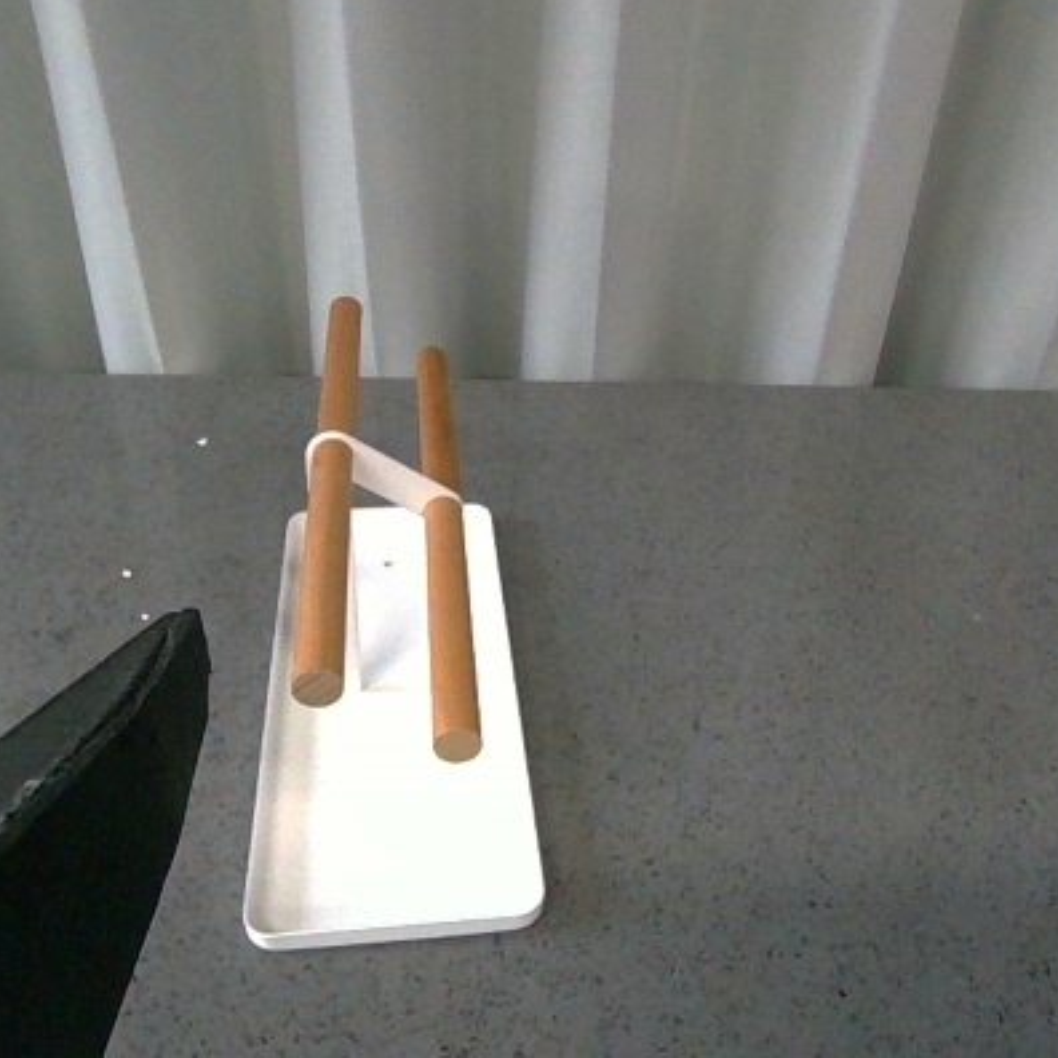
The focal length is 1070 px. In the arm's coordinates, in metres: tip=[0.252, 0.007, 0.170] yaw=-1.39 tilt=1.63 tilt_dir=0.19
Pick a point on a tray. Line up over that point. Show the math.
Tray: pixel (399, 842)
Where the gripper would land: below the picture
Gap right in the picture ≈ -0.053 m
Gap up in the picture ≈ 0.216 m
Picture right, in the arm's axes = (cos(yaw), sin(yaw)) = (cos(-1.39), sin(-1.39)) = (0.180, -0.984)
Picture up, in the arm's axes = (-sin(yaw), cos(yaw)) = (0.984, 0.180)
Move = gap right × picture right + gap up × picture up = -0.053 × (0.180, -0.984) + 0.216 × (0.984, 0.180) = (0.203, 0.091) m
Goal = tip + move = (0.252, 0.007) + (0.203, 0.091) = (0.455, 0.098) m
Distance to move = √(0.203² + 0.091²) = 0.222 m
Lined up before moving (within 0.02 m)? 0.222 ≥ 0.02, so no
